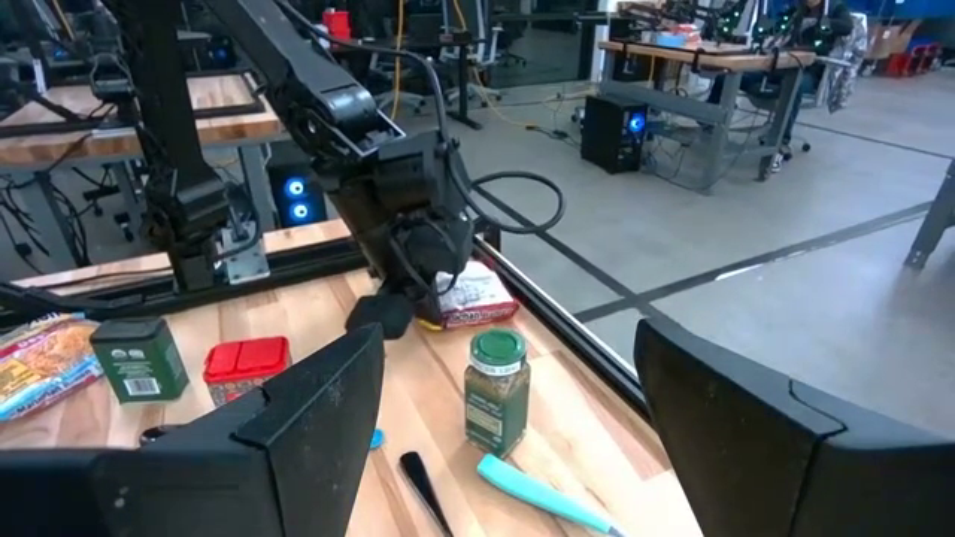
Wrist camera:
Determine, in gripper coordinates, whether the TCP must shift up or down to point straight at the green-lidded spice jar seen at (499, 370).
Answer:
down
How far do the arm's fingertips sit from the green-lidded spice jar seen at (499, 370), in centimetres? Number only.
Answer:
27.0
